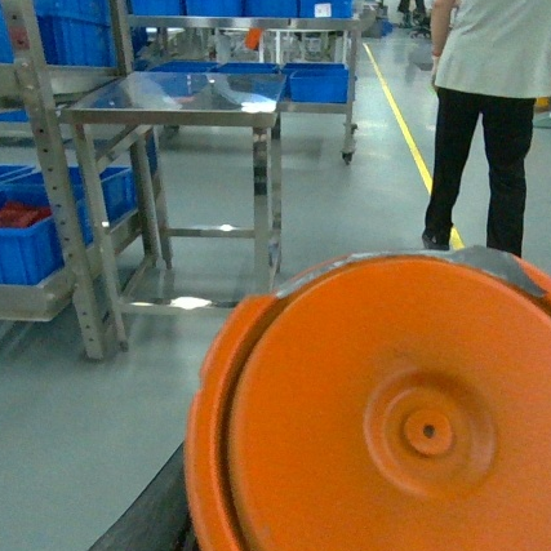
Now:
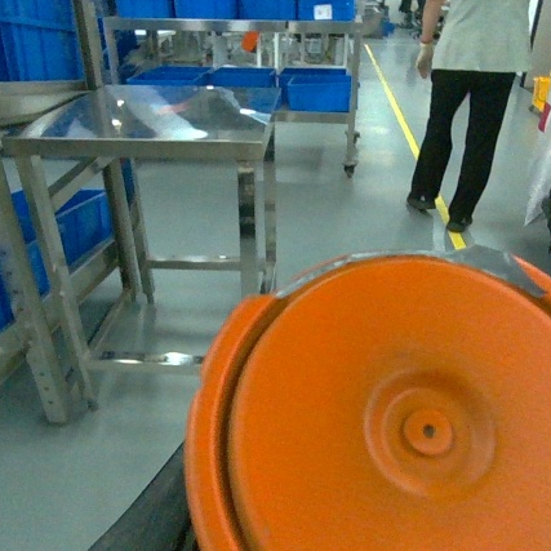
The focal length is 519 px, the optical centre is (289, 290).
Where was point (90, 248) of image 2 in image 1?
[118, 217]
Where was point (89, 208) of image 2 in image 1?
[116, 182]
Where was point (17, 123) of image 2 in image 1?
[68, 100]
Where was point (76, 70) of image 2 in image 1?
[109, 59]
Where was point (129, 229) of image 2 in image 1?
[151, 199]
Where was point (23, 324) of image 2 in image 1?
[72, 268]
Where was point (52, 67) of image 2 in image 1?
[91, 56]
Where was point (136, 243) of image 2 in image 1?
[157, 213]
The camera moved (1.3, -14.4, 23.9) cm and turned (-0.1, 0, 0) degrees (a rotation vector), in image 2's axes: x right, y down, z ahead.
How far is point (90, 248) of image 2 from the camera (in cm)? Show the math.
Match in image 1: (118, 217)
Lens distortion: small
Without the rotation = (118, 217) rotated by (0.1, 0, 0) degrees = (118, 216)
Disparity in y = 216 - 248 = -32 px
Pixels from centre = 216 - 290 = -74 px
Depth = (focal length * move down - pixels from centre * move ahead) / disparity = (519 * (-14.4) - (-74) * 23.9) / (-32) = (-7473.6 - (-1768.6)) / (-32) = -5705 / (-32) = 178.3 cm
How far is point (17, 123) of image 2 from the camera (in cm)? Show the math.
Match in image 1: (68, 100)
Lens distortion: small
Without the rotation = (68, 100) rotated by (0.1, 0, 0) degrees = (68, 99)
Disparity in x = 68 - 17 = 51 px
Pixels from centre = 68 - 289 = -221 px
Depth = (focal length * move right - pixels from centre * move ahead) / disparity = (519 * 1.3 - (-221) * 23.9) / 51 = (674.7 - (-5281.9)) / 51 = 5956.6 / 51 = 116.8 cm
